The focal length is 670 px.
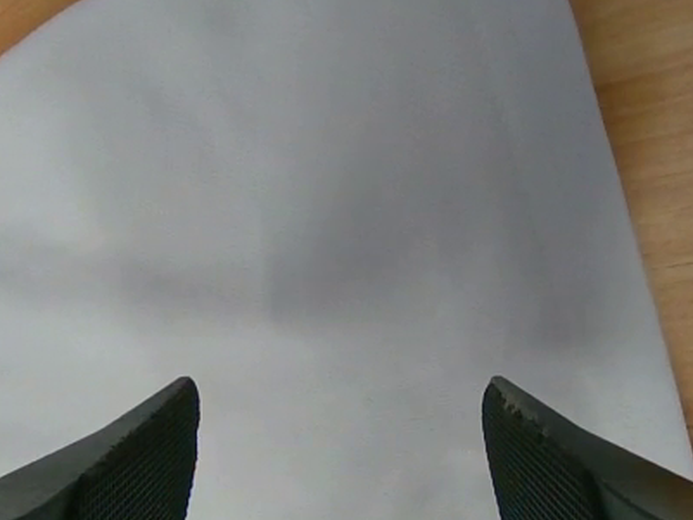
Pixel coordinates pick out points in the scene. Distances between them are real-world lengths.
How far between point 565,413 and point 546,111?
0.244ft

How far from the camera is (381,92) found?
152mm

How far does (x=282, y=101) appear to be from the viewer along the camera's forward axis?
0.518ft

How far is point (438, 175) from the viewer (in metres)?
0.154

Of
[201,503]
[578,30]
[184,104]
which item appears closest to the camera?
[578,30]

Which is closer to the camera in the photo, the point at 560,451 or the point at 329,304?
the point at 560,451

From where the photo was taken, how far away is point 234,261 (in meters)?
0.176

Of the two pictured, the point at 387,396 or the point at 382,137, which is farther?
the point at 387,396

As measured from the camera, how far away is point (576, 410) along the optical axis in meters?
0.165

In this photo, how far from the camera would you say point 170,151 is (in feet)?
0.557

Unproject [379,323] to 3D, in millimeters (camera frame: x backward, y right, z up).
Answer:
(-171, 8, -16)

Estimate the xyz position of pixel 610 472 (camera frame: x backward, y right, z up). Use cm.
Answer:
(-8.9, 3.6, -2.9)

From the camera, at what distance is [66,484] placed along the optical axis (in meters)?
0.085

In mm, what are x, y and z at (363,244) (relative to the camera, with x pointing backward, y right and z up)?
(-165, 4, 4)

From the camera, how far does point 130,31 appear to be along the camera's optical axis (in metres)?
0.162

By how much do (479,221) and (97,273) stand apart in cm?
10.6

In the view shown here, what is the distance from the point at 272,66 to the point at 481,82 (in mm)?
47

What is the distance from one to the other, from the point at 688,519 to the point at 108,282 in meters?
0.159

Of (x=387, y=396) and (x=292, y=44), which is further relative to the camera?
(x=387, y=396)

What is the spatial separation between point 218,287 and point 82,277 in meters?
0.042

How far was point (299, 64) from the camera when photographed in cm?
15.4

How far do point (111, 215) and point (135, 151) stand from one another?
0.065ft

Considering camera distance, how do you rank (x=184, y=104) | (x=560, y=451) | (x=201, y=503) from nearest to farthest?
(x=560, y=451) → (x=184, y=104) → (x=201, y=503)
